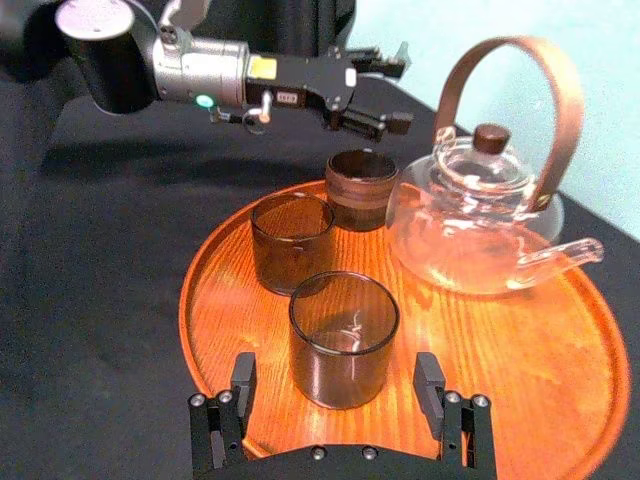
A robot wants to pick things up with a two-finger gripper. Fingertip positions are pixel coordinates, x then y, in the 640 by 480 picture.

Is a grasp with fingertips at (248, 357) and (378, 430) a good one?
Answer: No

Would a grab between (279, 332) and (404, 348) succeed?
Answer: Yes

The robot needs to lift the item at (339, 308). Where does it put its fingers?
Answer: [[273, 331], [410, 343]]

